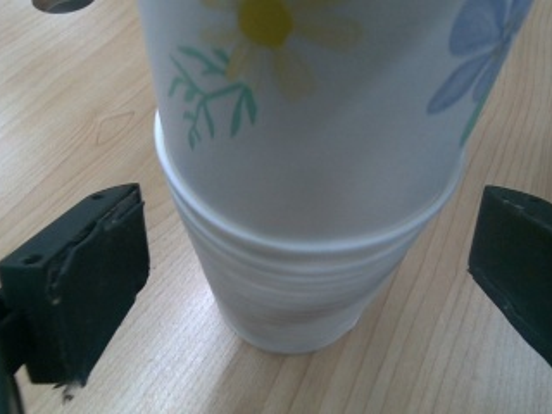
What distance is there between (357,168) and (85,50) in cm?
27.0

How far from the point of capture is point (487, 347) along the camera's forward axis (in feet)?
0.542

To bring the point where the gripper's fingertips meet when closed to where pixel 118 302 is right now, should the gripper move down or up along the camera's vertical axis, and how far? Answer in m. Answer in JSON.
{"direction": "down", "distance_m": 0.019}

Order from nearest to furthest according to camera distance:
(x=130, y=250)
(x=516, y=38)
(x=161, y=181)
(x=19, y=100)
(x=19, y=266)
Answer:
(x=19, y=266), (x=130, y=250), (x=161, y=181), (x=19, y=100), (x=516, y=38)

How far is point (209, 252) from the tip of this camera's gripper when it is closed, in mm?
34

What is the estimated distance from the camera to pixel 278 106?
58 mm

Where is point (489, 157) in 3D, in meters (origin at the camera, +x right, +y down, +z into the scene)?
(0.129, -0.030, 0.222)

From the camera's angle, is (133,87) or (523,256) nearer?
(523,256)

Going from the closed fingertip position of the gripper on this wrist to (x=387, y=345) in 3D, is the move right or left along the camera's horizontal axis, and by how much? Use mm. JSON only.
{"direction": "right", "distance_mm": 37}

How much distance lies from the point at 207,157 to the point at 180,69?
1.7 centimetres

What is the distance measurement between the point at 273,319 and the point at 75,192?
0.143 metres

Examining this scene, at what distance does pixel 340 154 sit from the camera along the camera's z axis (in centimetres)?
6.3

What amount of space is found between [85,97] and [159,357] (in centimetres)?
17.3

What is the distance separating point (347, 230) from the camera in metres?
0.079

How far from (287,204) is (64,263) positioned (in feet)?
0.137

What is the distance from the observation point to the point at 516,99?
0.250 metres

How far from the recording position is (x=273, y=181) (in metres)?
0.070

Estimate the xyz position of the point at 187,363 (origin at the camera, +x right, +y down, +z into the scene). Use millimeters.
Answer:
(-38, 67, 161)

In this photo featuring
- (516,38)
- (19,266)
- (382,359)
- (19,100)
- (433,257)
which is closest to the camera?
(19,266)

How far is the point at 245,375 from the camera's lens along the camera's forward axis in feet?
0.522

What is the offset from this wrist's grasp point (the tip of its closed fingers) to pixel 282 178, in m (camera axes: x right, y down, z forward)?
(-0.012, -0.007, -0.042)

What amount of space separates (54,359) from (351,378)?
12.5cm

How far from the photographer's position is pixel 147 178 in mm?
210

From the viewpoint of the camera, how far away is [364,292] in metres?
0.113

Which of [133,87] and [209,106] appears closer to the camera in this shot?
[209,106]

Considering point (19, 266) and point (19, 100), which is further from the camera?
point (19, 100)

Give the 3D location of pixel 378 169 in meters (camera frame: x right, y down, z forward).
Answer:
(0.019, -0.007, 0.067)
